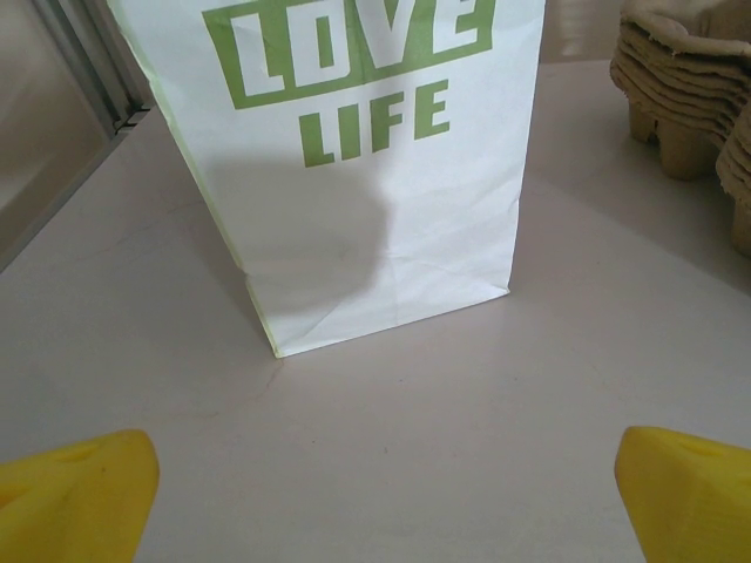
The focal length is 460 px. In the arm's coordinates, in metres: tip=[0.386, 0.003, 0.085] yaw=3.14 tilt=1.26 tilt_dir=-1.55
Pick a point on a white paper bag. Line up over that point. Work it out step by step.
White paper bag: pixel (350, 134)
Spot straight below the gripper: (401, 558)
Gap right in the picture ≈ -0.006 m
Gap up in the picture ≈ 0.080 m
Picture right, in the arm's axes = (cos(yaw), sin(yaw)) = (cos(3.14), sin(3.14)) = (-1.000, 0.002)
Picture up, in the arm's axes = (-sin(yaw), cos(yaw)) = (-0.002, -1.000)
Move = gap right × picture right + gap up × picture up = -0.006 × (-1.000, 0.002) + 0.080 × (-0.002, -1.000) = (0.006, -0.080) m
Target = tip + move = (0.386, 0.003) + (0.006, -0.080) = (0.392, -0.077) m
Distance to move = √(0.006² + (-0.080)²) = 0.080 m
Lined up already (within 0.02 m)? 0.080 ≥ 0.02, so no
